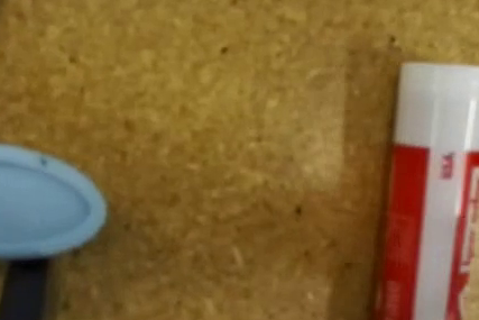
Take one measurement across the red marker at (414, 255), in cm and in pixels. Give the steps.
Actual span ≈ 1.6 cm
Edges: (385, 252), (470, 262)
Span in pixels = √((470 - 385)² + (262 - 252)²) = 86 px
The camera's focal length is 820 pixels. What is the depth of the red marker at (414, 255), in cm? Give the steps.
Depth = focal length · actual span / span in pixels = 820 · 1.6 / 86 = 15.3 cm
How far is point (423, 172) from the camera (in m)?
0.162
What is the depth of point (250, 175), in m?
0.165
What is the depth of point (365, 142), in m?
0.170
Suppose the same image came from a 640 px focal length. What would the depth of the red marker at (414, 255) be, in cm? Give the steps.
Depth = focal length · actual span / span in pixels = 640 · 1.6 / 86 = 11.9 cm
